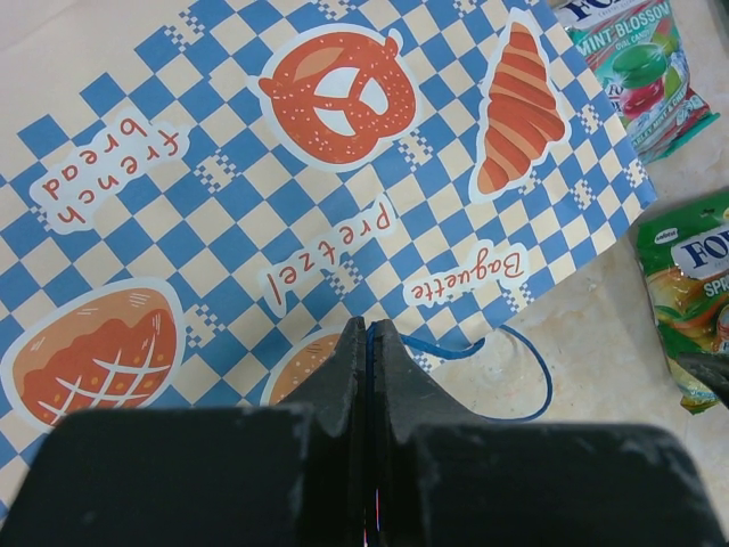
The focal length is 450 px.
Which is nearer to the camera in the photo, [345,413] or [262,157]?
[345,413]

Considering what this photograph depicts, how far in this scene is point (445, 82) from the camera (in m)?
0.174

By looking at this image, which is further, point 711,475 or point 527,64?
point 711,475

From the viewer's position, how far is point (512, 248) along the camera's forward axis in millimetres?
184

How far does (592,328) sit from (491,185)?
0.253 meters

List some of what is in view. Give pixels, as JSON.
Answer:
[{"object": "paper bag", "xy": [284, 171]}, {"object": "blue cord handle", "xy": [549, 376]}]

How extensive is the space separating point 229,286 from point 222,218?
0.027m

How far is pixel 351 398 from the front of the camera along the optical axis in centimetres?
8.7

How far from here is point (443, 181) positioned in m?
0.175

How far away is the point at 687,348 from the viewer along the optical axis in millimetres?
360

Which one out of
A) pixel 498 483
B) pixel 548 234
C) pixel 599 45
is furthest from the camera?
pixel 599 45

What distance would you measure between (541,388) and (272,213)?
0.291 m

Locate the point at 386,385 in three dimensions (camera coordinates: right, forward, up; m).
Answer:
(0.003, 0.093, -0.023)

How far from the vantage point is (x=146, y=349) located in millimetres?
161

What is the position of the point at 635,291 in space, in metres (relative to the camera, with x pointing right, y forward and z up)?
(0.227, 0.379, -0.014)

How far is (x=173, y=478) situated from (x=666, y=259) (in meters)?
0.412

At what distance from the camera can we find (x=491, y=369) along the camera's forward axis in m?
0.358

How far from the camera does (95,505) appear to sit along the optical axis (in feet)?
0.102
